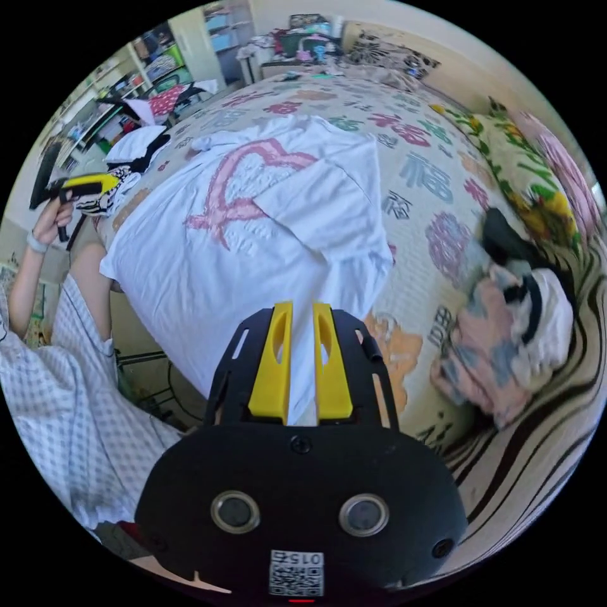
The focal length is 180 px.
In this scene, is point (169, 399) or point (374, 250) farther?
point (169, 399)

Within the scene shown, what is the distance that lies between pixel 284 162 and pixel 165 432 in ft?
2.08

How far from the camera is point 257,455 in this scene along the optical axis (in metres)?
0.04

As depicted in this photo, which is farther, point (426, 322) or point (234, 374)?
point (426, 322)

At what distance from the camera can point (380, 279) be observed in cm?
27.9

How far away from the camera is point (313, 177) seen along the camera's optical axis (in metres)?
0.31

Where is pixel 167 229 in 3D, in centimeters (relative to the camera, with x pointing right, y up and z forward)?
(-31.8, 18.3, 31.5)

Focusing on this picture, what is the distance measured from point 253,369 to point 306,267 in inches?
8.98

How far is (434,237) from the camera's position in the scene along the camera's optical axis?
29.0 cm

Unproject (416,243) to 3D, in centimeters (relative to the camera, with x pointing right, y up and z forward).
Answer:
(21.3, 12.5, 28.8)

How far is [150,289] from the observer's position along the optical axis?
29.6cm

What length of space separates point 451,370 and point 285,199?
43.5cm

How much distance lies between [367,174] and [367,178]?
0.01 metres

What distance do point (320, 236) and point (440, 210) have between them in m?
0.30

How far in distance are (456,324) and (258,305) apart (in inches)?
14.23

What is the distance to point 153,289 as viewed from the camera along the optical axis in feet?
0.97

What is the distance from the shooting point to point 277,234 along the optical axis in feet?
0.96

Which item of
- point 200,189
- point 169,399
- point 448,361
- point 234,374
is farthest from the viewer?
point 169,399

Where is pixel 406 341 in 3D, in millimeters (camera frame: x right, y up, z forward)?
(166, -53, 264)

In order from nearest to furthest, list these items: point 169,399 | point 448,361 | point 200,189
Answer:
point 448,361
point 200,189
point 169,399

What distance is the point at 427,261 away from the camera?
0.28m

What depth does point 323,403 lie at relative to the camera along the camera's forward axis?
2.42 inches
